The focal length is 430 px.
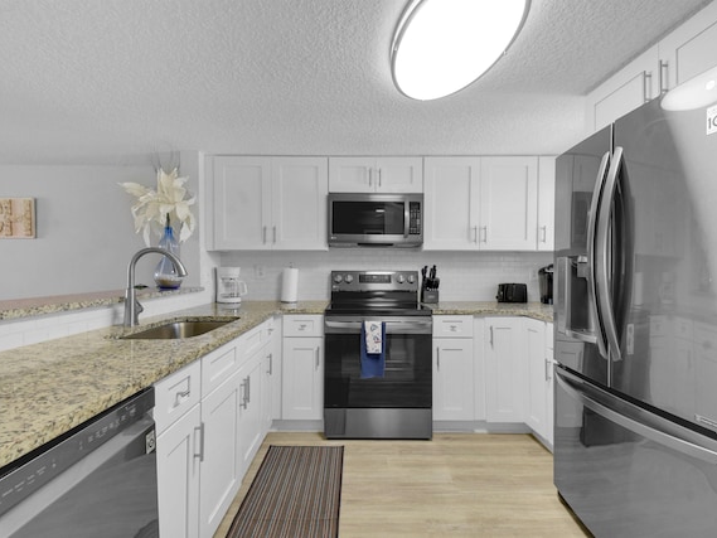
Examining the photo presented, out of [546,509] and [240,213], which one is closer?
[546,509]

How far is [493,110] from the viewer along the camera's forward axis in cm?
251

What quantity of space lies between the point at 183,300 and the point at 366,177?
1681mm

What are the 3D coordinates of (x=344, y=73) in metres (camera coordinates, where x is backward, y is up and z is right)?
(-2.01, 0.92, -0.07)

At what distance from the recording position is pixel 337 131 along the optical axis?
9.46 feet

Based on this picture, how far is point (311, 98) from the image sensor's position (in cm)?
231

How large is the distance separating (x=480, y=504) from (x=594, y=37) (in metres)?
2.19

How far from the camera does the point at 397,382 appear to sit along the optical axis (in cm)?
303

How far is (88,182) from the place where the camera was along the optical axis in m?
3.97

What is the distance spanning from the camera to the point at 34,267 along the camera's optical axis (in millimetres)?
3989

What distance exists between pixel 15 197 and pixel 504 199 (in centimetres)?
440

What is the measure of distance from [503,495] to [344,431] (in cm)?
114

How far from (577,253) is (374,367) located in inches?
63.2

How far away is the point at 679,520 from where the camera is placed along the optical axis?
1.31 meters

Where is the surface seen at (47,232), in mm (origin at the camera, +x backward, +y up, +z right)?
(-3987, 345, -2937)

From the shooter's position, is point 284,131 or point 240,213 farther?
point 240,213

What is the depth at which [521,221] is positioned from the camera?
349 cm

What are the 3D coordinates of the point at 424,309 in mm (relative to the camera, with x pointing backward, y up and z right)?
(-3129, -294, 477)

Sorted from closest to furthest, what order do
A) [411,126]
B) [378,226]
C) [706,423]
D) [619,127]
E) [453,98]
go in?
[706,423] < [619,127] < [453,98] < [411,126] < [378,226]

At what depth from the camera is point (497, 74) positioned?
2.05 m

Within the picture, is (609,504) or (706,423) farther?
(609,504)

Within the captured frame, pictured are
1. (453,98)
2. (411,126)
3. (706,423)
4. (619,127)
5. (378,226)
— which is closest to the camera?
(706,423)

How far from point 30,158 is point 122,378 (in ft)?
12.0
